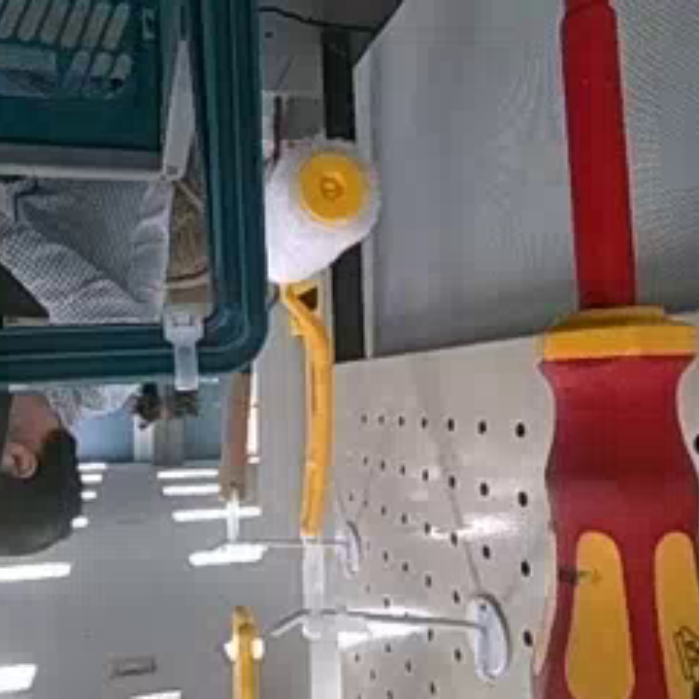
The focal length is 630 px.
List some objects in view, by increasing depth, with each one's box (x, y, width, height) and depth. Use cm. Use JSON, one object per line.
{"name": "white paint roller", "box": [265, 140, 117, 145], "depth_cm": 23.5}
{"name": "metal pegboard hook", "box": [268, 594, 245, 88], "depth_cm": 29.0}
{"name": "metal pegboard hook", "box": [224, 498, 140, 82], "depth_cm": 46.1}

